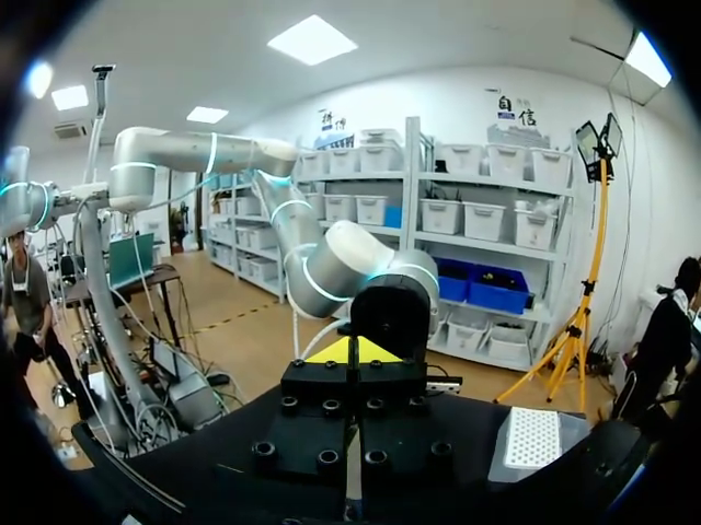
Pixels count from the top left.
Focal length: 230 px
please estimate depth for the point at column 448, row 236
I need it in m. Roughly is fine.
1.45
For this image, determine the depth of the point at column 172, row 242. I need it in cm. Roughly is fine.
432
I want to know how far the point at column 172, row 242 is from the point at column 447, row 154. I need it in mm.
5856
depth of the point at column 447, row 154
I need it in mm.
1424
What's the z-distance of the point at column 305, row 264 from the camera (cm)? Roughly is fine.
37
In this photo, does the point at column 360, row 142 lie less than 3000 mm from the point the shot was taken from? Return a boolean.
true
